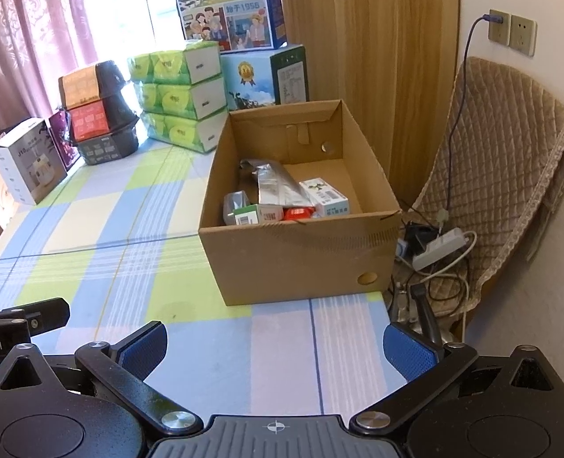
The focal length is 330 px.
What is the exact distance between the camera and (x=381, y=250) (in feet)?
1.180

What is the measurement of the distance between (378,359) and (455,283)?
0.552m

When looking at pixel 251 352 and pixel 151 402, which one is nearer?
pixel 151 402

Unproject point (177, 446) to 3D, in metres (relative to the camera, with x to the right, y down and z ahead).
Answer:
(-0.018, 0.038, 0.047)

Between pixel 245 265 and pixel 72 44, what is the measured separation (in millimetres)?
1715

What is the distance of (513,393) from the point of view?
0.180 ft

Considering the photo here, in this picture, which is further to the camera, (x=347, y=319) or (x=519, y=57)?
(x=519, y=57)

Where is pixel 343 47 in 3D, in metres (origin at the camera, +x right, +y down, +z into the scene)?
(0.162, -0.480, 0.771)

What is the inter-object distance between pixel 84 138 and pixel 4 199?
878 millimetres

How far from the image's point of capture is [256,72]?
0.661 metres

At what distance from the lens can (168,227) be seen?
0.563 m

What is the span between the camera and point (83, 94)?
656mm

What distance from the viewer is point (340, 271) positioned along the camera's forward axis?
38.0cm

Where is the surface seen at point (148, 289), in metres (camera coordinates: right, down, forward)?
(-0.196, 0.089, 0.457)

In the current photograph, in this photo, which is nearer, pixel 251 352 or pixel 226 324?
pixel 251 352

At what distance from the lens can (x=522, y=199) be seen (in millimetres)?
567

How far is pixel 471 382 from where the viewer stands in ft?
0.234

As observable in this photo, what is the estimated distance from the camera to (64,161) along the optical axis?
759 millimetres

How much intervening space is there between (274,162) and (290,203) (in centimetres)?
13.9

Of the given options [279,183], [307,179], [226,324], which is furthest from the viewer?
[307,179]

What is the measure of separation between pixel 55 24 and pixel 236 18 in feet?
4.438

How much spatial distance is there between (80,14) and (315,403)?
1846 mm

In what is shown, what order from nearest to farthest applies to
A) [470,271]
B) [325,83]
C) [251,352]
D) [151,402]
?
[151,402], [251,352], [470,271], [325,83]
